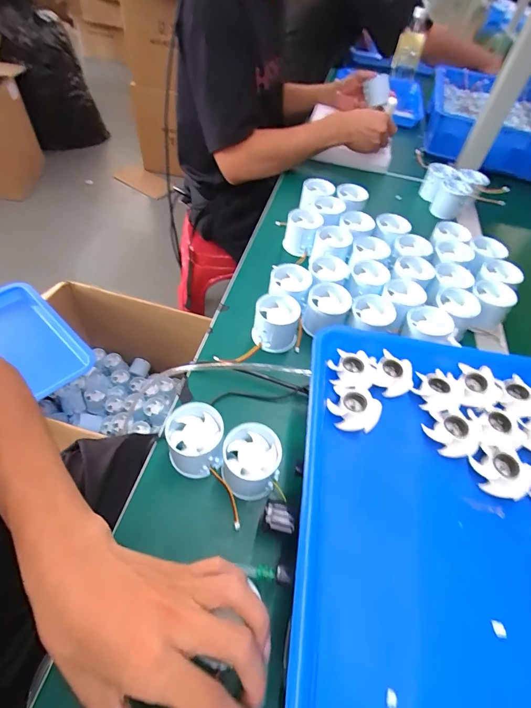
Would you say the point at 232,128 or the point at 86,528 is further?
the point at 232,128

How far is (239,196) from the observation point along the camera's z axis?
33.67 inches

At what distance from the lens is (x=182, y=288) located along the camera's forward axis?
1.261m

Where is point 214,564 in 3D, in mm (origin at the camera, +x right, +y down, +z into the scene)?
(-34, 141, 240)

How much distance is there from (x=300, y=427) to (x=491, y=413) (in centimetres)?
18.4

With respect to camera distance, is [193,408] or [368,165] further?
[368,165]

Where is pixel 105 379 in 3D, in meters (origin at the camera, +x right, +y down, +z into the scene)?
(-0.478, 0.076, 1.068)

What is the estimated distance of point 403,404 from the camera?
336 mm

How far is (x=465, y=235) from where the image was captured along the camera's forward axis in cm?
58.0

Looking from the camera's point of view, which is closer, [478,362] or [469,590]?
[469,590]

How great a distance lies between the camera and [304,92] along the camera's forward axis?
92.7cm

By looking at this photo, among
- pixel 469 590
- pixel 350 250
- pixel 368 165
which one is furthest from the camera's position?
pixel 368 165

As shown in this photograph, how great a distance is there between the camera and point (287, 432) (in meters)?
0.400

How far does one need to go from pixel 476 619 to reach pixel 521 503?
9.6 cm

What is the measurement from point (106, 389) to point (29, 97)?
1859mm

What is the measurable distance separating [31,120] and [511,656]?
2.694 m

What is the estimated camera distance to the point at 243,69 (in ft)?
2.167

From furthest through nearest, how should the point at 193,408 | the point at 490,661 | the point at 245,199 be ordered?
the point at 245,199, the point at 193,408, the point at 490,661

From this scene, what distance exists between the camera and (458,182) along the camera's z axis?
0.679 metres

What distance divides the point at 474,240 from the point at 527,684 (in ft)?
1.722

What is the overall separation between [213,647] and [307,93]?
111.6 cm

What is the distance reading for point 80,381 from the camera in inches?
38.56

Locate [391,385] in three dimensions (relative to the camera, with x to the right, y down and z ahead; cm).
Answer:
(11.9, 3.0, 33.8)
